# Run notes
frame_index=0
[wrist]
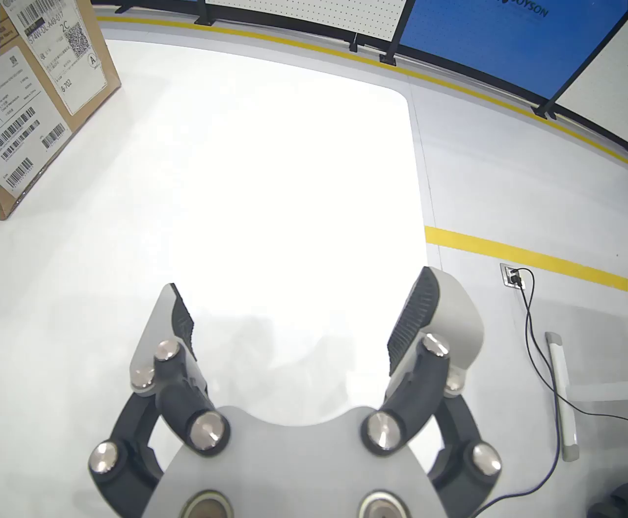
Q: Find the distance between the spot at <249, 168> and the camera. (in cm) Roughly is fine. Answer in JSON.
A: {"answer_cm": 28}
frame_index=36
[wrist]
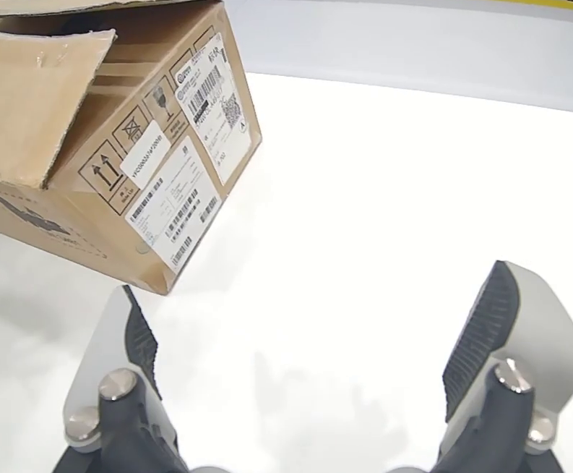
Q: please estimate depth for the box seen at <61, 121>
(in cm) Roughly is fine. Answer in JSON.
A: {"answer_cm": 24}
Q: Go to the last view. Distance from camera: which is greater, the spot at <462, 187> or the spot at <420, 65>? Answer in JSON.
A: {"answer": "spot at <420, 65>"}
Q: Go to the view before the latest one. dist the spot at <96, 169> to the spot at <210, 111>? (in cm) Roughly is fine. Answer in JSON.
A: {"answer_cm": 15}
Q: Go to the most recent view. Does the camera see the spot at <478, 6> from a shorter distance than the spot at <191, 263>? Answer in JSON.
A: {"answer": false}
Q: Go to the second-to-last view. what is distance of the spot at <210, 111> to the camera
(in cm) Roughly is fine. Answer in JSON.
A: {"answer_cm": 31}
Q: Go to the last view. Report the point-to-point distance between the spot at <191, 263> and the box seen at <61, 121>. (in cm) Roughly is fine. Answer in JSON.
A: {"answer_cm": 18}
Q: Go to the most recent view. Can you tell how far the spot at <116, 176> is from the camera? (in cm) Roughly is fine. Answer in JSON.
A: {"answer_cm": 29}
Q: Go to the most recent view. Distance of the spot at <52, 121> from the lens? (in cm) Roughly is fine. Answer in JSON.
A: {"answer_cm": 25}
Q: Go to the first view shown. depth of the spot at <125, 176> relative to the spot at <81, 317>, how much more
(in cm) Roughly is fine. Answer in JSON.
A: {"answer_cm": 6}
